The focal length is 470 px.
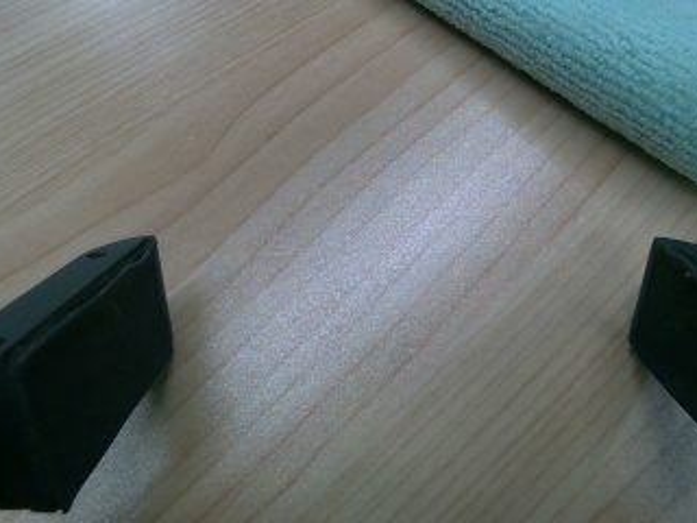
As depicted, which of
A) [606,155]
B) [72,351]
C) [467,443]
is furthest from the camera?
[606,155]

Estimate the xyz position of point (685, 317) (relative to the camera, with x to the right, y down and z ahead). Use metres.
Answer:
(0.053, 0.009, 0.072)

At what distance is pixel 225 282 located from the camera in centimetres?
10.3

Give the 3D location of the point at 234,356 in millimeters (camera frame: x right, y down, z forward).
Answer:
(-23, 19, 97)

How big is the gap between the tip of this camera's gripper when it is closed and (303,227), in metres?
0.02

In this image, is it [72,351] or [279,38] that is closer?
[72,351]

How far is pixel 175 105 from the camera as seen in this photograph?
0.12 meters

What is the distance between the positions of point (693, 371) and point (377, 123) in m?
0.08

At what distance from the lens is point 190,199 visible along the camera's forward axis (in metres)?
0.11

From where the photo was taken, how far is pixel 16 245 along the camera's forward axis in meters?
0.11

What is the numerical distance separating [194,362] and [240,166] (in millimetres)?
47

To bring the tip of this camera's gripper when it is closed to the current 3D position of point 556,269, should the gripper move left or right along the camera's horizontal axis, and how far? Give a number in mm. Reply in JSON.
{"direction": "right", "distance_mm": 36}

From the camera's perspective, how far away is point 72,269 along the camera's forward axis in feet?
0.24

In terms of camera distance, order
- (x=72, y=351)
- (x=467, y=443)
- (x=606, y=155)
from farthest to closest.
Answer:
(x=606, y=155) → (x=467, y=443) → (x=72, y=351)

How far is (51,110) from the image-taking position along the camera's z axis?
0.401 ft

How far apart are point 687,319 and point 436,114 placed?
0.07m

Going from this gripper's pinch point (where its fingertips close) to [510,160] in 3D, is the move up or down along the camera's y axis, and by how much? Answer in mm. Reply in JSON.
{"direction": "up", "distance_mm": 20}

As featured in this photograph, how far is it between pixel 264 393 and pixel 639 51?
0.11 m

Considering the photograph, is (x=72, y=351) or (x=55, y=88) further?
(x=55, y=88)

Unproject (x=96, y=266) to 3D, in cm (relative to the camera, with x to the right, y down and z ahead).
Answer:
(-3.8, 0.1, 7.2)

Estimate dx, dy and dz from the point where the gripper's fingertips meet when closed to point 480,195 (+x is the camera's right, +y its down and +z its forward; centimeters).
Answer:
(2.1, -1.1, 0.2)

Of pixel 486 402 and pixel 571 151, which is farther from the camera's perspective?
pixel 571 151

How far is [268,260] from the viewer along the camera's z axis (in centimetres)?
10.5

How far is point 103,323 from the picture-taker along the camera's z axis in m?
0.07

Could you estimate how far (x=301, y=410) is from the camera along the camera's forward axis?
3.64 inches

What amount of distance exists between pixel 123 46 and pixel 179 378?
92 millimetres

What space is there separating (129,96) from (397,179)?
0.07 meters
